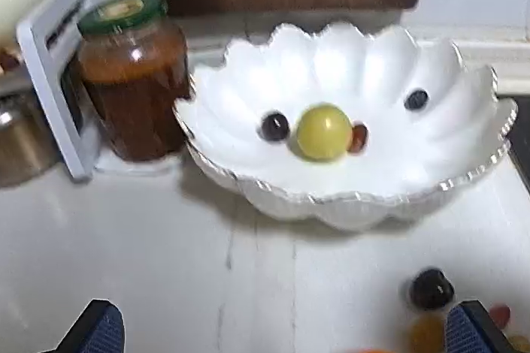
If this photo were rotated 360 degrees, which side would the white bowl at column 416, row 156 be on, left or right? right
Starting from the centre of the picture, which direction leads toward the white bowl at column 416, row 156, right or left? right
